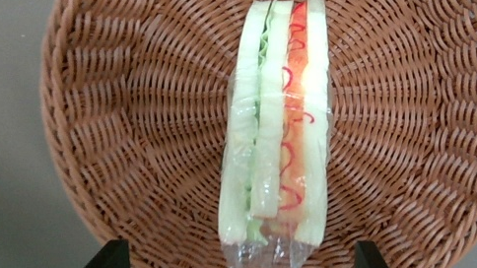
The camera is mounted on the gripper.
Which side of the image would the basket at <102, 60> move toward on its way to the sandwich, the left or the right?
right

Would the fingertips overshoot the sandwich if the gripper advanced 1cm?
no

